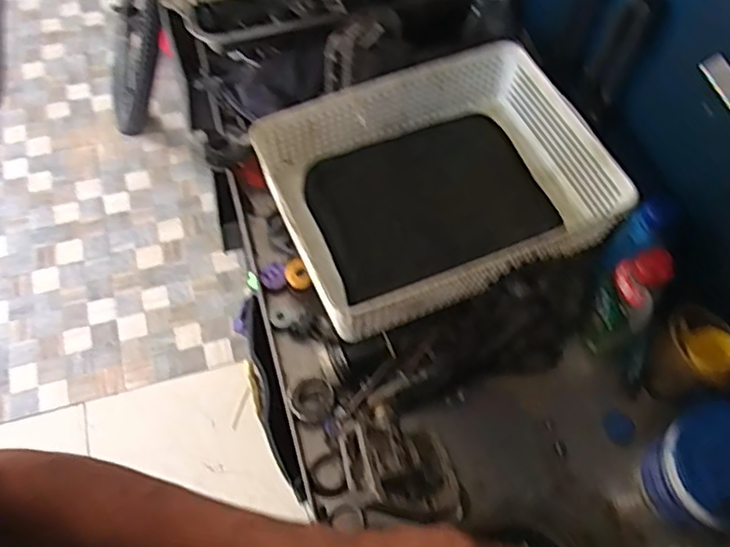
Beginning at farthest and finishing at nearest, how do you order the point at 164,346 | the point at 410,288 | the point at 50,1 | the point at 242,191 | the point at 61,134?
the point at 50,1, the point at 61,134, the point at 164,346, the point at 242,191, the point at 410,288

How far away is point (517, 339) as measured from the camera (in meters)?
0.598

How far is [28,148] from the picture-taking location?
1821 mm

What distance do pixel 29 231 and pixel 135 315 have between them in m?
0.402

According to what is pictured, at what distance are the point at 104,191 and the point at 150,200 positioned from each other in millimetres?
145

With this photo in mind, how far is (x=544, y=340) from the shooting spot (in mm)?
631

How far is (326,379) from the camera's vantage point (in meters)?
0.607

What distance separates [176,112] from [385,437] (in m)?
1.541

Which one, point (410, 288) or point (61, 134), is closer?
point (410, 288)

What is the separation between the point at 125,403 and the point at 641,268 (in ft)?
4.264

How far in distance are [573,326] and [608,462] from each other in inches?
5.50

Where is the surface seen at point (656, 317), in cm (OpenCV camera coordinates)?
(30.6, 4.6, 64.3)

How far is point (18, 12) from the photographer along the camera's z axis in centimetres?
209.1

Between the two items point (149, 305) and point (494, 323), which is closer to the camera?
point (494, 323)

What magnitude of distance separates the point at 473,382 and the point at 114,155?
1.516 metres

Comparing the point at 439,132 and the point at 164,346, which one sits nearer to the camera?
the point at 439,132

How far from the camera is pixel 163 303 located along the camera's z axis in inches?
62.41

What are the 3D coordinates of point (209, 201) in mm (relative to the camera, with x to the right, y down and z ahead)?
(-438, -203, 1727)

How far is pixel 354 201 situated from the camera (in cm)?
66.9

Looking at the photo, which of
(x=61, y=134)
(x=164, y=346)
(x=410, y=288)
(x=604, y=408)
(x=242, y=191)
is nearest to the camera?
(x=410, y=288)

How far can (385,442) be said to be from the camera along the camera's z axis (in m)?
0.565

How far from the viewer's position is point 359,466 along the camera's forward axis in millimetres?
534

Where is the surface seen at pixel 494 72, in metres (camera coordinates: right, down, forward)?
(0.152, -0.237, 0.722)
